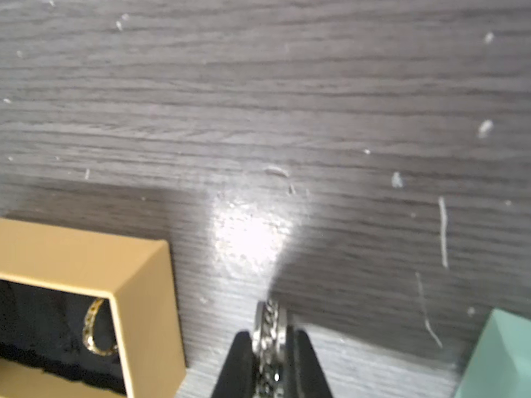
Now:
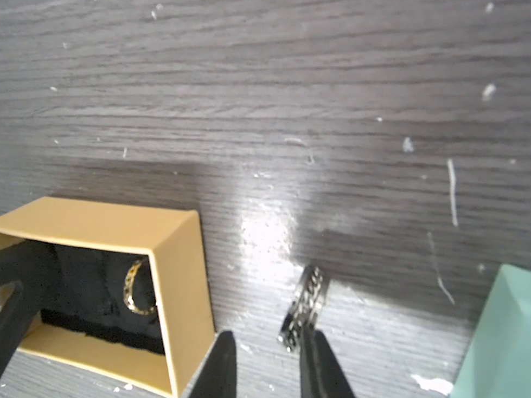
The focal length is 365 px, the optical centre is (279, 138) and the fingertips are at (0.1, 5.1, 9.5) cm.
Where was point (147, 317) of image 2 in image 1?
[109, 357]
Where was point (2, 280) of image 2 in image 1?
out of view
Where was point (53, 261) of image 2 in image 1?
[6, 292]
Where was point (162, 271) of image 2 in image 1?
[124, 315]
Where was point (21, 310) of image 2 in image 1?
out of view
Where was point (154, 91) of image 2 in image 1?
[120, 109]
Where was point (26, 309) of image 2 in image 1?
out of view
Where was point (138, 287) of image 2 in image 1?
[100, 325]
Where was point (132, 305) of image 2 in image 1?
[92, 346]
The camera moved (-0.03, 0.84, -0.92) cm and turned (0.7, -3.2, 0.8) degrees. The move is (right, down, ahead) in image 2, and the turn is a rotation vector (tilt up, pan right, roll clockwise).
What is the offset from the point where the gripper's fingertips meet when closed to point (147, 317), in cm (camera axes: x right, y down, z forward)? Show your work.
Same point in image 1: (109, 357)
Lens distortion: small
Corrected for the turn = (109, 357) rotated by (-0.7, 3.2, -0.8) degrees = (135, 360)
Disparity in y = 360 − 317 = 43 px
Pixels from centre = 360 − 138 = 222 px
Depth = (focal length × move down − pixels from centre × move ahead) ÷ disparity = (365 × 0.84 − 222 × (-0.92)) ÷ 43 = (306.6 − (-204.24)) ÷ 43 = 510.84 ÷ 43 = 11.9 cm
Right of the camera ≈ -4.3 cm
Down from the camera ≈ 5.4 cm
Offset = (right, down, depth) − fingertips = (-4.3, 5.4, 11.9) − (0.1, 5.1, 9.5) = (-4.4, 0.3, 2.4) cm
If I closed now, would that point be between the fingertips? no
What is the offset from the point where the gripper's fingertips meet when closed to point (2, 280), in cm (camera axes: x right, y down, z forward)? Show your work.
Same point in image 1: out of view, so can't triangulate
Depth ≈ 12.0 cm
Right of the camera ≈ -9.1 cm
Down from the camera ≈ 4.3 cm
Offset = (right, down, depth) − fingertips = (-9.1, 4.3, 12.0) − (0.1, 5.1, 9.5) = (-9.2, -0.8, 2.5) cm
If I closed now, would that point be between the fingertips? no
